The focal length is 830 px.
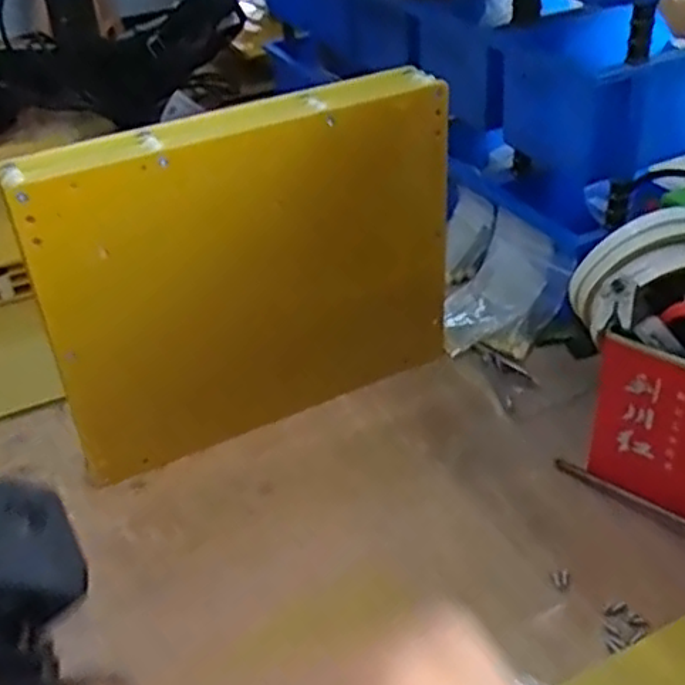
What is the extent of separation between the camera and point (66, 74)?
1.072m

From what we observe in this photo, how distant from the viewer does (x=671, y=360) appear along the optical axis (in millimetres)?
405

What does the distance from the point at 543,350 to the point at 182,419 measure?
9.90 inches

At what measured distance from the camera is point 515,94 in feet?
1.940

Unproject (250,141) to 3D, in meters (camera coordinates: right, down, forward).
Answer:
(-0.048, -0.104, 0.428)

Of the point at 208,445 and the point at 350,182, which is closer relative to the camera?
the point at 350,182

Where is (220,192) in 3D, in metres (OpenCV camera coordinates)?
(-0.064, -0.079, 0.433)

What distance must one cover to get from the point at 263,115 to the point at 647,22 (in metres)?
0.230

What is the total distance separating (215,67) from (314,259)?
59.1 cm

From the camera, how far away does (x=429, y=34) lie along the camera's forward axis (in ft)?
2.147

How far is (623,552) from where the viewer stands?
1.413 ft

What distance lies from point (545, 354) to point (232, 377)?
21.9cm

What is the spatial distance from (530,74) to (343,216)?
212 mm

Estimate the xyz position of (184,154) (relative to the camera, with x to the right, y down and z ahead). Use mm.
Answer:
(-79, -94, 413)

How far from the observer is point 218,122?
447 millimetres

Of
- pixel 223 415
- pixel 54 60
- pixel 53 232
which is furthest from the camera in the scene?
pixel 54 60

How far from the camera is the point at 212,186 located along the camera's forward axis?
429 millimetres

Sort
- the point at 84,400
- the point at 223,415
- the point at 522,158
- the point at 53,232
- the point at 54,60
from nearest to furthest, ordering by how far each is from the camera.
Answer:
the point at 53,232 < the point at 84,400 < the point at 223,415 < the point at 522,158 < the point at 54,60

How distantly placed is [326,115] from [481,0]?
0.942 ft

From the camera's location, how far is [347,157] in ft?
1.501

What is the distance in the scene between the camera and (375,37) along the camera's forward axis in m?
0.723

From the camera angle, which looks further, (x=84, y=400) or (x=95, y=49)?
(x=95, y=49)
